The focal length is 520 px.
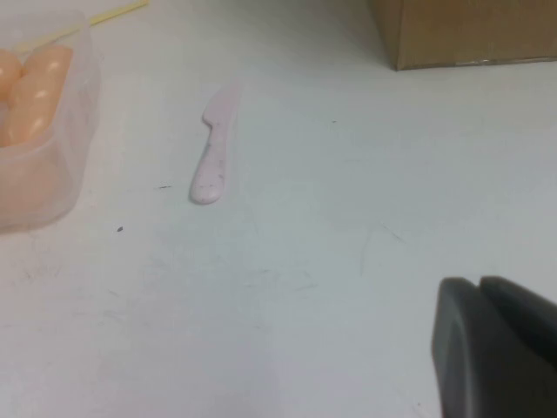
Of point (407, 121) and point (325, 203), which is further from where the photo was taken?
point (407, 121)

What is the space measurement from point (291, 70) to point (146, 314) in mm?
290

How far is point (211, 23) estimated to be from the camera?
584mm

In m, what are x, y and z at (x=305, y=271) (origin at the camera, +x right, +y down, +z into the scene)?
(0.019, 0.032, 0.301)

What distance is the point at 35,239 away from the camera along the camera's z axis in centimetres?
33.7

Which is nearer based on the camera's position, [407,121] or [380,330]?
[380,330]

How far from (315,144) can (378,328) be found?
170mm

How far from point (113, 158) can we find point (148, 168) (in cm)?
3.2

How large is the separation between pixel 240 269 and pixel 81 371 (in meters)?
0.10

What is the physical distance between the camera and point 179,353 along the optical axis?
26.6 cm

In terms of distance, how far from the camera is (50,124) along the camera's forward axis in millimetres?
336

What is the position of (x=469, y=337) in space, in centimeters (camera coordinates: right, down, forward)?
(3.3, 2.1, 8.9)

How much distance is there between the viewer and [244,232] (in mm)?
329

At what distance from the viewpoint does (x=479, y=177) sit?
0.35 m

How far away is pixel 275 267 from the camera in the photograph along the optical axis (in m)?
0.30

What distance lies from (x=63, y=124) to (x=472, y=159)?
0.912 feet

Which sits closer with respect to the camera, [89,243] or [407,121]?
[89,243]

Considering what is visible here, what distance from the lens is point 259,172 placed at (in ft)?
1.23

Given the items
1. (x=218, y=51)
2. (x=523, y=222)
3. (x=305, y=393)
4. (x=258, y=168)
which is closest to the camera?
(x=305, y=393)

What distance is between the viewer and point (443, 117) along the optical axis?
0.41 m

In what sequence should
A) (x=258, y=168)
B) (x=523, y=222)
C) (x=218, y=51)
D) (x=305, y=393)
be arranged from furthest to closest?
1. (x=218, y=51)
2. (x=258, y=168)
3. (x=523, y=222)
4. (x=305, y=393)

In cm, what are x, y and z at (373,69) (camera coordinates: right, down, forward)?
(9.3, -13.2, 47.9)

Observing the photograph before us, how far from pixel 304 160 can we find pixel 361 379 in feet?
0.59
